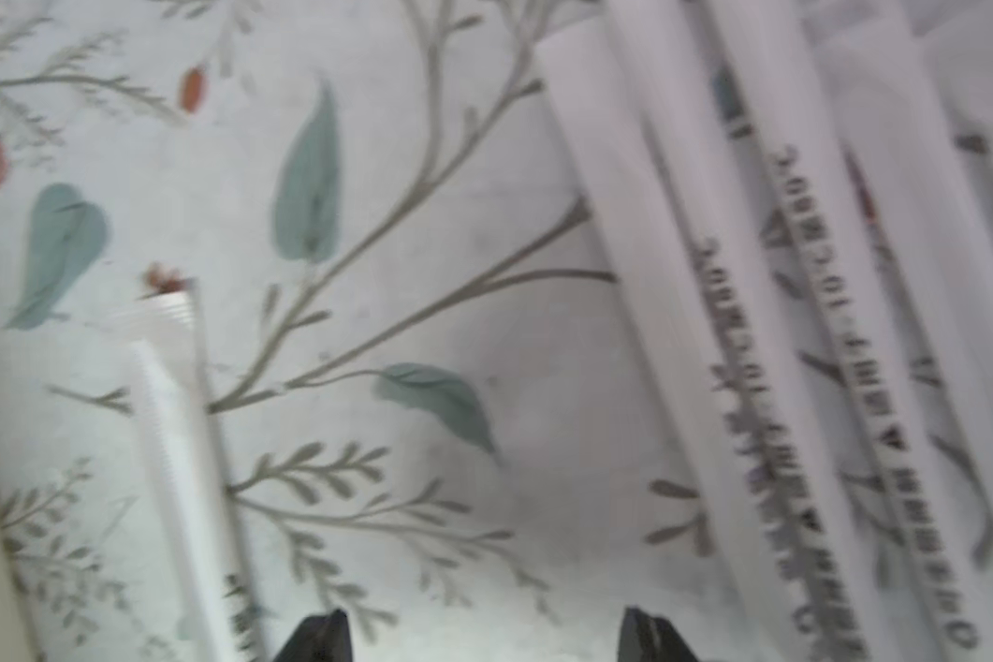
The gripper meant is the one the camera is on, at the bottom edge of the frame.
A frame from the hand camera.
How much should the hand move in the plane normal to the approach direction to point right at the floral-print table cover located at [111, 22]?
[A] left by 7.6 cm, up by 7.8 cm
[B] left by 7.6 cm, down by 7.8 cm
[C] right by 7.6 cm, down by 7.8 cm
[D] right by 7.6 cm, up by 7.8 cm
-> [A] left by 7.6 cm, up by 7.8 cm
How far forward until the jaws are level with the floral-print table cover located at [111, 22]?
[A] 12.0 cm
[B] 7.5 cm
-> [B] 7.5 cm
